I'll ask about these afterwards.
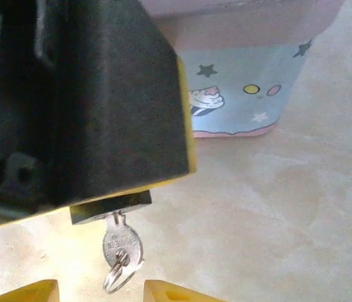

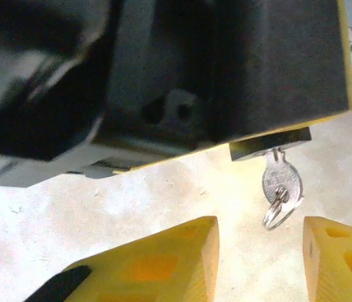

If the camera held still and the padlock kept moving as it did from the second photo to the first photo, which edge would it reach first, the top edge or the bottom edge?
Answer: The bottom edge.
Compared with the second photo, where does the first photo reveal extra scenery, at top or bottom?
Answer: Top.
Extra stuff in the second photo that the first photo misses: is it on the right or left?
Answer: Left.
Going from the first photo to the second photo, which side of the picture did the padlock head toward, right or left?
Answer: Right.
